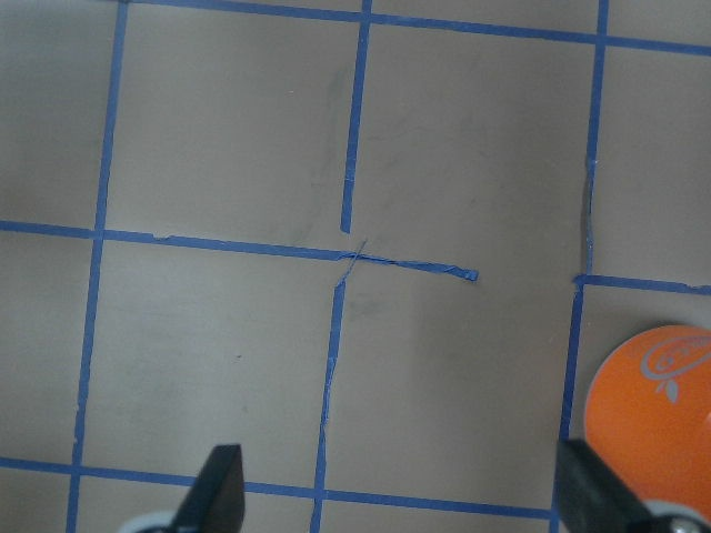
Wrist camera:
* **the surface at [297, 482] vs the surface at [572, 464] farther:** surface at [297, 482]
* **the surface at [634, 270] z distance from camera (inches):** 20.1
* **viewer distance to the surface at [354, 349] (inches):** 20.2
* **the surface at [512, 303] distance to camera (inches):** 20.1
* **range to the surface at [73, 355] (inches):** 20.2
